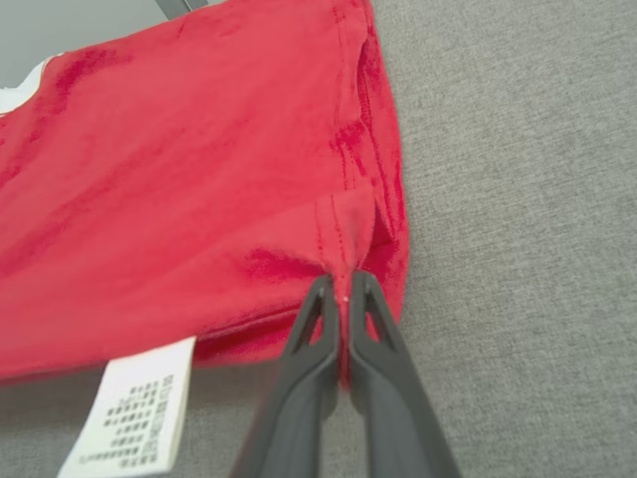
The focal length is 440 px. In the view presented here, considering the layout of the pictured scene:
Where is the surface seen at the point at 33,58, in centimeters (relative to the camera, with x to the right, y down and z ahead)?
(-49.4, -31.3, 76.5)

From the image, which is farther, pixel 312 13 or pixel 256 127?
pixel 312 13

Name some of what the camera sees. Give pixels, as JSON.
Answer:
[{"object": "white care label", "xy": [131, 423]}]

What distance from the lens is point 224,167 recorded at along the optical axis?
0.714 ft

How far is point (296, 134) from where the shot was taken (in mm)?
211

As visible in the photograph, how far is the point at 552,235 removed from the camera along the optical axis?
145 millimetres

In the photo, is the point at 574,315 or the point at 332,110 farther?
the point at 332,110

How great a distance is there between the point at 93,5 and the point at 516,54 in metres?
0.744

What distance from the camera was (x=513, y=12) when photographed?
0.698 feet

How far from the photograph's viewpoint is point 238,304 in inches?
5.19

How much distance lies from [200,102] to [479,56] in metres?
0.151

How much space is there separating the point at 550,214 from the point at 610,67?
0.075m

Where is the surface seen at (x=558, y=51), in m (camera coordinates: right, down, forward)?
(0.103, -0.081, 0.187)

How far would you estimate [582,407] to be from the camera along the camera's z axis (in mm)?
118

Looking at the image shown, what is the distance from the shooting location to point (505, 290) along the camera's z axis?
14.2cm

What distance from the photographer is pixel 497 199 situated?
159mm

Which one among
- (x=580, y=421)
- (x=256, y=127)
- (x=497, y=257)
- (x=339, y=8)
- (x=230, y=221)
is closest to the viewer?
(x=580, y=421)

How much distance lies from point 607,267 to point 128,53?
0.340 m
